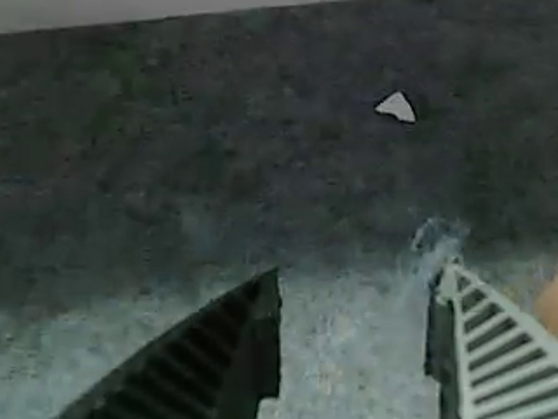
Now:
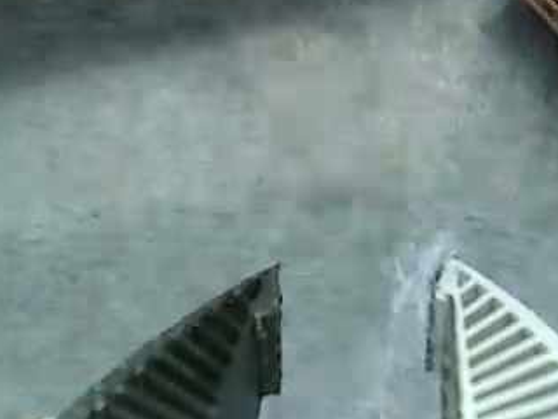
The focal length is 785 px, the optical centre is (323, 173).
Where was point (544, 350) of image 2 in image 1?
on the gripper
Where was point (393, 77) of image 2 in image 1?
out of view
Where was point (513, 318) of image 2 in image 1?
on the gripper
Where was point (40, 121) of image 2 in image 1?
hidden
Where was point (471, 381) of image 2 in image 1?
on the gripper
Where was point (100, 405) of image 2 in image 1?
on the gripper
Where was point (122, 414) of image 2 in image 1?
on the gripper
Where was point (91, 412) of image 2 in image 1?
on the gripper
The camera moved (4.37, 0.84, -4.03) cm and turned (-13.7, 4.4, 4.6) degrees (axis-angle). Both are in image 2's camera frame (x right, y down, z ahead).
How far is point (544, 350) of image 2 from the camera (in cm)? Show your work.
In image 1: it moves with the camera, so can't triangulate
Estimated depth ≈ 10.6 cm
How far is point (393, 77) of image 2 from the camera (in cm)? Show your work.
In image 1: out of view, so can't triangulate
Estimated depth ≈ 25.8 cm
